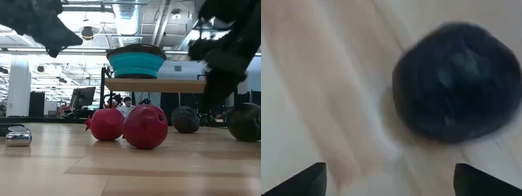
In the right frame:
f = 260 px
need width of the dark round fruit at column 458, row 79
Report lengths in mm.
Around 58 millimetres, I'd say.
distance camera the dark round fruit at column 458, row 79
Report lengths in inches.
Roughly 4.3 inches from the viewpoint.
